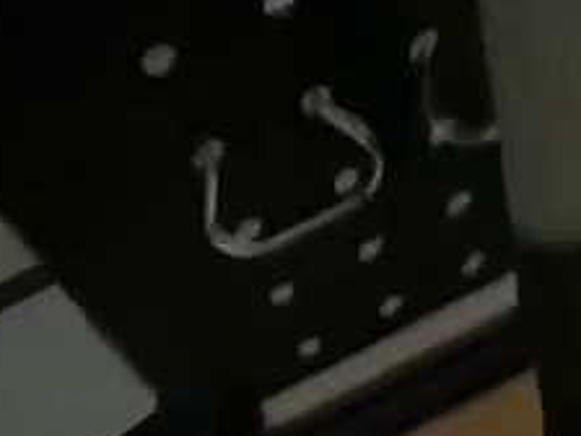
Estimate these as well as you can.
Question: Compute the depth of the spot at (237, 393) in camera coordinates.
[A] 29.3 cm [B] 230.2 cm [C] 115.8 cm [D] 58.2 cm
Answer: [A]

Question: Compute the depth of the spot at (494, 356) in camera coordinates.
[A] 32.2 cm [B] 15.8 cm
Answer: [A]

Question: Compute the depth of the spot at (333, 206) in camera coordinates.
[A] 10.8 cm [B] 25.2 cm [C] 16.5 cm
Answer: [B]

Question: Compute the depth of the spot at (19, 138) in camera coordinates.
[A] 11.1 cm [B] 35.8 cm [C] 20.0 cm [D] 64.1 cm
Answer: [C]

